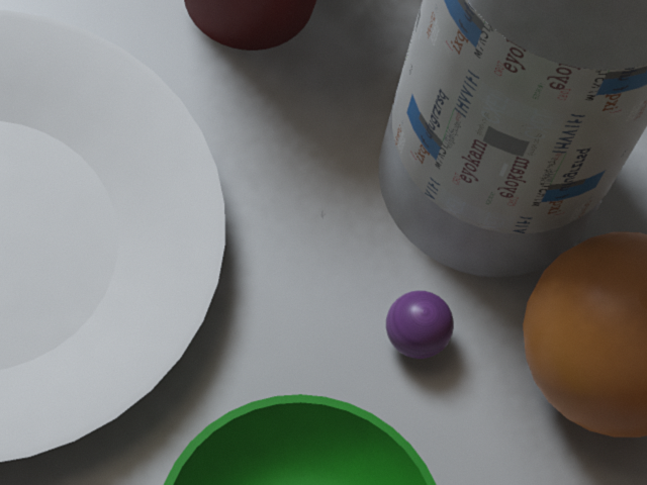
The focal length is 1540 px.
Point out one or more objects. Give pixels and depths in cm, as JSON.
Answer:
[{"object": "ball", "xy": [420, 324], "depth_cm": 55.4}]

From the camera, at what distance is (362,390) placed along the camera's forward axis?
1.861 feet

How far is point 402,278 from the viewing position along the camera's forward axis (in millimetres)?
588

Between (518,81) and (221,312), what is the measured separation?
16.4 centimetres

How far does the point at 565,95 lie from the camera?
18.33 inches

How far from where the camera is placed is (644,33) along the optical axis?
0.436 m

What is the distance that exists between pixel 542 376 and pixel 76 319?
0.170 metres

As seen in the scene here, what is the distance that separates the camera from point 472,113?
1.626 ft

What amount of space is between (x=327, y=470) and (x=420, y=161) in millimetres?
115

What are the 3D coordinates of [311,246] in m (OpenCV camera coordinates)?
(-0.004, 0.001, 0.590)

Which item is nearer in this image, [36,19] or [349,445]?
[349,445]

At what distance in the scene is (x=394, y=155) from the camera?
57.0cm

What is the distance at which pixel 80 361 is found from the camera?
552 millimetres

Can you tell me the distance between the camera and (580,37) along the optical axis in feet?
1.435

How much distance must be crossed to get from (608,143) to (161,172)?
0.174 meters

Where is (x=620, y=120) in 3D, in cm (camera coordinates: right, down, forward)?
(9.4, -3.9, 48.6)
